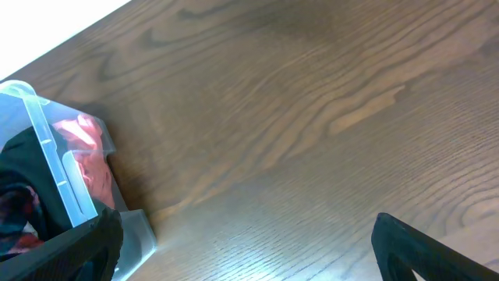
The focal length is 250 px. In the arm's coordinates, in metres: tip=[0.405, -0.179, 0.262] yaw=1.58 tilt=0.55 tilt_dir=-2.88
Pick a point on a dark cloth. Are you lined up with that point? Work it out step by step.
Dark cloth: pixel (21, 213)
Going straight down, the gripper lands at: (277, 184)
Error right in the picture ~ -0.285 m
Error up in the picture ~ -0.029 m
Picture right, in the arm's axes = (cos(yaw), sin(yaw)) = (cos(1.58), sin(1.58)) = (-0.009, 1.000)
Picture up, in the arm's axes = (-sin(yaw), cos(yaw)) = (-1.000, -0.009)
Move = error right * picture right + error up * picture up = -0.285 * (-0.009, 1.000) + (-0.029) * (-1.000, -0.009) = (0.032, -0.285) m
Goal = tip + move = (0.405, -0.179) + (0.032, -0.285) = (0.437, -0.464) m
Distance to move = sqrt(0.032**2 + (-0.285)**2) = 0.287 m
Lined up (within 0.02 m)? 0.287 >= 0.02, so no
